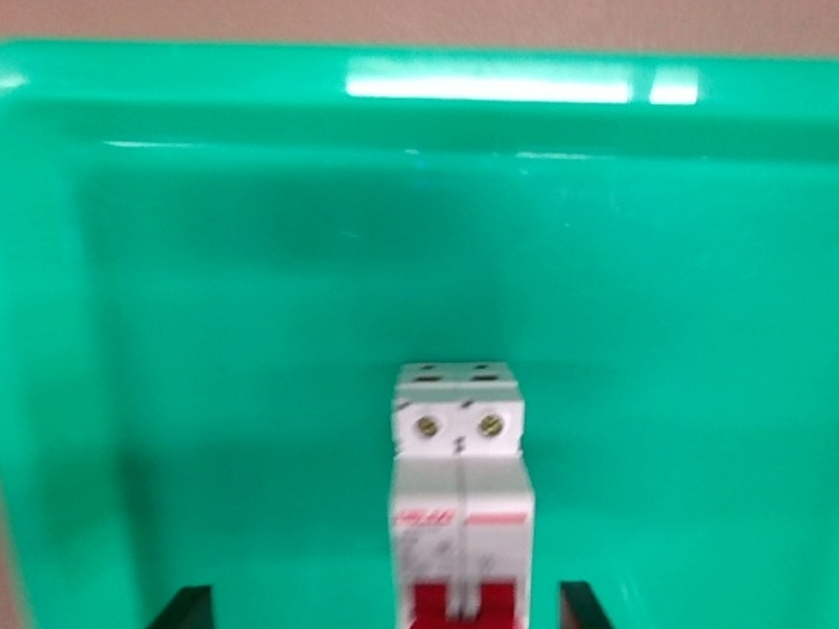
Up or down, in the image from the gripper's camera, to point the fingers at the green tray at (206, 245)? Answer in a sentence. To point straight at the green tray, the robot's hand shifts in its camera picture up.
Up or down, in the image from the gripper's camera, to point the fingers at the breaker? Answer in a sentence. To point straight at the breaker, the robot's hand shifts in its camera picture up.
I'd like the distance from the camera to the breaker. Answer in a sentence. Along the camera's viewing axis, the breaker is 15.7 cm out.
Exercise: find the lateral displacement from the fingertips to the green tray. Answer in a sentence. The arm's lateral step to align the jaws with the green tray is 6.0 cm to the left.
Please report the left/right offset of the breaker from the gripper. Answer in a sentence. The left-right offset of the breaker with respect to the end effector is 2.0 cm to the right.
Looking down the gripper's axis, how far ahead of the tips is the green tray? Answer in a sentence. To be level with the green tray, the gripper must still advance 4.5 cm.
